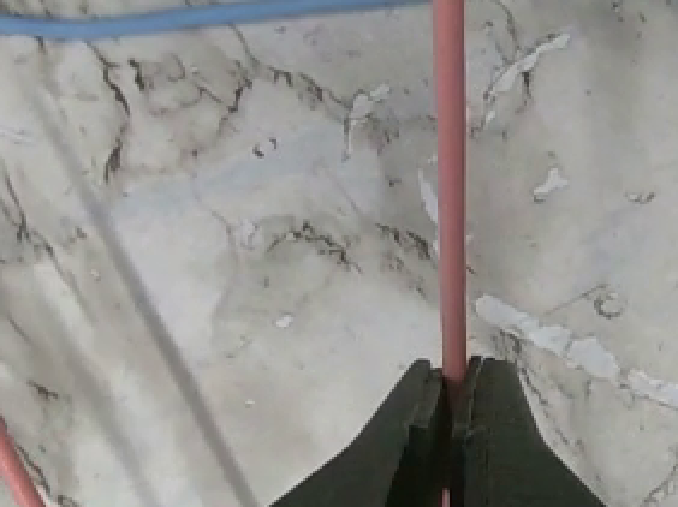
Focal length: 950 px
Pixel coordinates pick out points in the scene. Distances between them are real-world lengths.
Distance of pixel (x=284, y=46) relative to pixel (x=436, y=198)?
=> The Euclidean distance from pixel (x=436, y=198) to pixel (x=284, y=46) measures 45 millimetres.
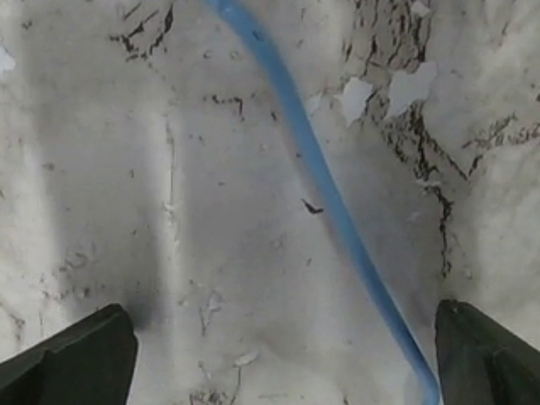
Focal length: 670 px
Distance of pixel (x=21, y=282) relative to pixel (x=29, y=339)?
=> The Euclidean distance from pixel (x=29, y=339) to pixel (x=21, y=282) measures 16 millimetres.
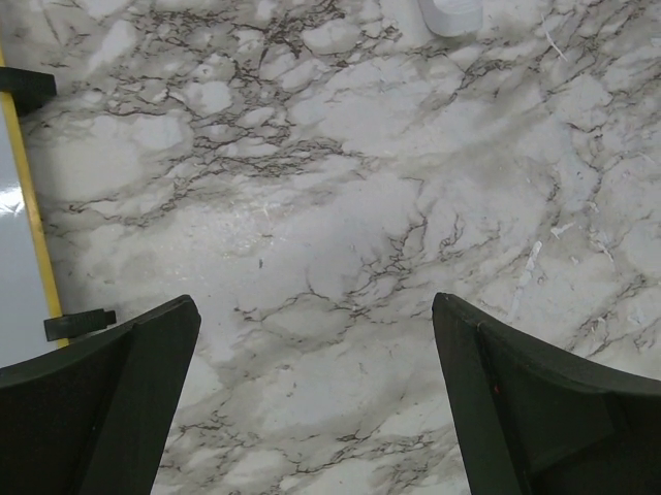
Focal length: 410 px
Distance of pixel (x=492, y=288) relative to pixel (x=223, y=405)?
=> The Euclidean distance from pixel (x=223, y=405) to pixel (x=492, y=288) measures 210 millimetres.
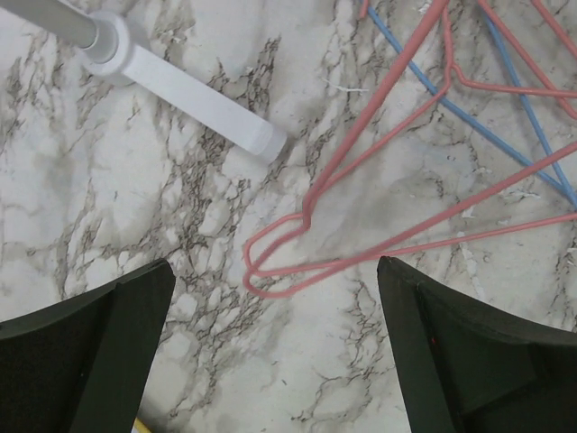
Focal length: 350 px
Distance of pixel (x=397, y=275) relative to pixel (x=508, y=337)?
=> The Euclidean distance from pixel (x=508, y=337) to pixel (x=397, y=275) measures 58 millimetres.
